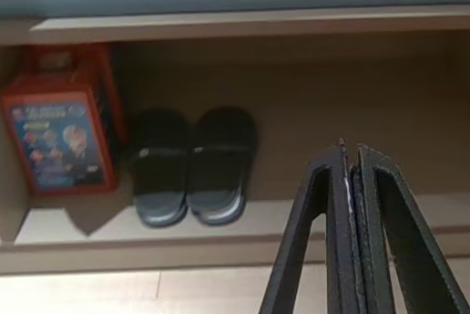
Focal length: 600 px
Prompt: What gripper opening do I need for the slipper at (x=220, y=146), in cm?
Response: 10.1 cm

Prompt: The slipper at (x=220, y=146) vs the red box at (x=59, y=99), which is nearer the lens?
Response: the red box

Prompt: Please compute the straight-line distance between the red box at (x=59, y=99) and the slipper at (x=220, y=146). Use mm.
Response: 271 mm

